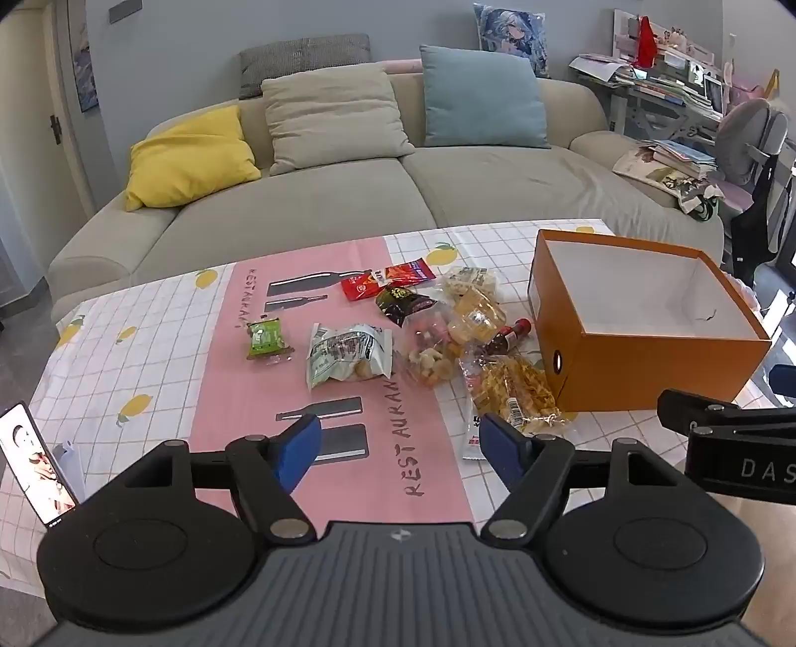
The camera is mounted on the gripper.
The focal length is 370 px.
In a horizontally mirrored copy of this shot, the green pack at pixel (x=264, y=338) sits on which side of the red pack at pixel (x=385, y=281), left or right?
right

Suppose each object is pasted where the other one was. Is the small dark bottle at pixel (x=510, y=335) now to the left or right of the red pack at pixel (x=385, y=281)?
left

